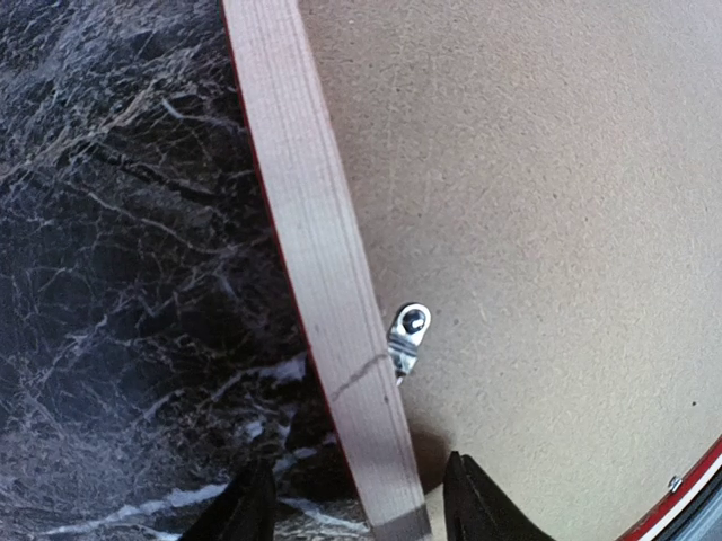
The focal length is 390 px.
Depth estimate for pixel (76,322), please. A rough figure will do. Reply in plain English.
Answer: From where the picture was taken, pixel (76,322) is about 8 centimeters away.
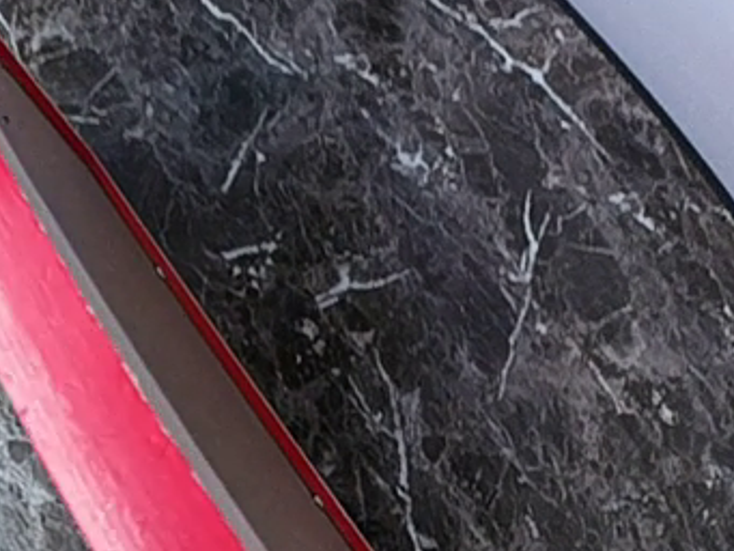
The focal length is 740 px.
Depth estimate for pixel (46,300), please. A rough figure will do. Reply in plain English.
Answer: From where the picture was taken, pixel (46,300) is about 11 centimeters away.
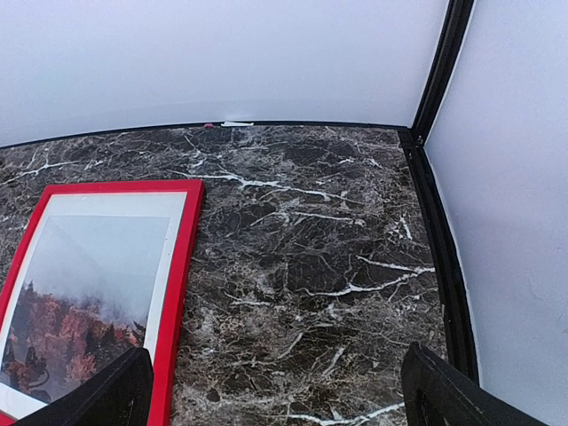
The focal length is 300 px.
Depth estimate for pixel (258,242), please. A rough figure will do. Reply in plain English.
Answer: From where the picture was taken, pixel (258,242) is about 42 centimeters away.
